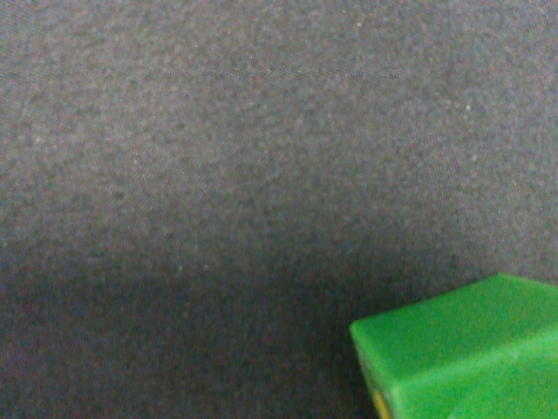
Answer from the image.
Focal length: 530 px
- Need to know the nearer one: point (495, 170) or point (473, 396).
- Point (473, 396)
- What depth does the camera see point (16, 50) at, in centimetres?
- Roughly 10.3 centimetres
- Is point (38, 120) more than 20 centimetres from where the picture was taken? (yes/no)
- No
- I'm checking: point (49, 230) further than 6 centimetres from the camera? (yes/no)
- Yes
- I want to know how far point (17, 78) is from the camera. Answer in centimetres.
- Roughly 10.3 centimetres
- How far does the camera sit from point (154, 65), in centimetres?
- Roughly 10.3 centimetres
